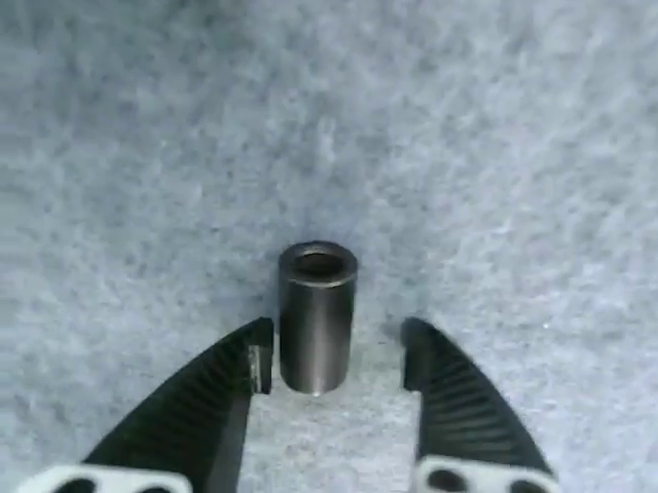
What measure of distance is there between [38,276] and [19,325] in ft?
0.067

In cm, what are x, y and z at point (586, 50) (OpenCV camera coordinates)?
(4.7, -3.7, 8.9)

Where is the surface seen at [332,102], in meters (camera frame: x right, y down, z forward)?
(-0.001, -0.030, 0.096)

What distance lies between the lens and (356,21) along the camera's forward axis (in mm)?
88

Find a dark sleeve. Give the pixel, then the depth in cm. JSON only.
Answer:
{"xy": [316, 313], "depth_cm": 10.5}

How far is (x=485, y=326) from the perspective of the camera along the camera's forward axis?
4.92 inches

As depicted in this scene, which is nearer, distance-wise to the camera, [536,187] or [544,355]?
[536,187]

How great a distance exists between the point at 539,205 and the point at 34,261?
0.126 m

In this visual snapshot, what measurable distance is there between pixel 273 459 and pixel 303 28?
5.26 inches

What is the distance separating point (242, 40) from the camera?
0.298 feet

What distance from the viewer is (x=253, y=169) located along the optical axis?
0.105m

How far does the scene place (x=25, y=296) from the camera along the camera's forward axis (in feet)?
0.416

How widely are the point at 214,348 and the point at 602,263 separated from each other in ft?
0.312

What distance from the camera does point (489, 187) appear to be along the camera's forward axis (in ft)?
0.342

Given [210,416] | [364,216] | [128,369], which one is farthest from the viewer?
[128,369]

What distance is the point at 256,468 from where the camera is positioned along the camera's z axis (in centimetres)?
16.0

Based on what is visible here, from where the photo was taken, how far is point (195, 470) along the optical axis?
77mm

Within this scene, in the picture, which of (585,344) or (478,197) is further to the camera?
(585,344)
